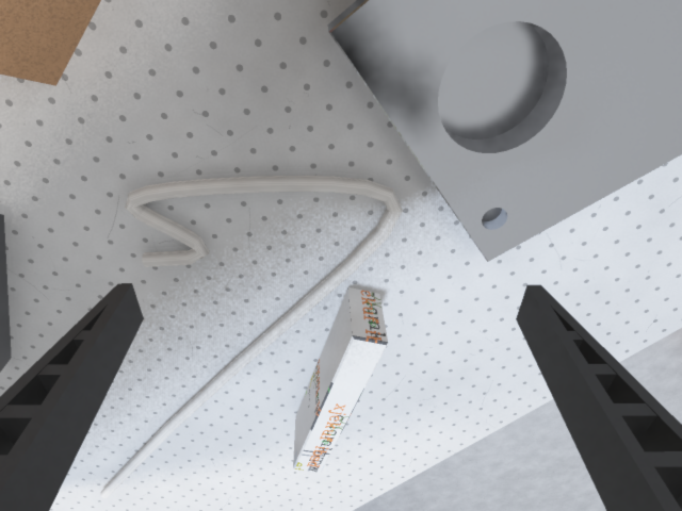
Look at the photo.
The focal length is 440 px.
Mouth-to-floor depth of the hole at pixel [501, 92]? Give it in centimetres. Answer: 1.3
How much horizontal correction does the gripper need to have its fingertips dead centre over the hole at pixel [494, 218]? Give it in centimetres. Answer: 6.4
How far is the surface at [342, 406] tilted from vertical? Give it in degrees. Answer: 90
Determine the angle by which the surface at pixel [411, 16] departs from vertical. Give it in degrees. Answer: 90
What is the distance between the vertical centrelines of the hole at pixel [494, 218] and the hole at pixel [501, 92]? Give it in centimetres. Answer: 4.6
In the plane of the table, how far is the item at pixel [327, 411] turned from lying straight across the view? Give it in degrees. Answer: 73
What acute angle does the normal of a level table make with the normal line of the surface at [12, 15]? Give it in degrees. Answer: 53
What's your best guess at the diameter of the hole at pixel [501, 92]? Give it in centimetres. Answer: 4.0
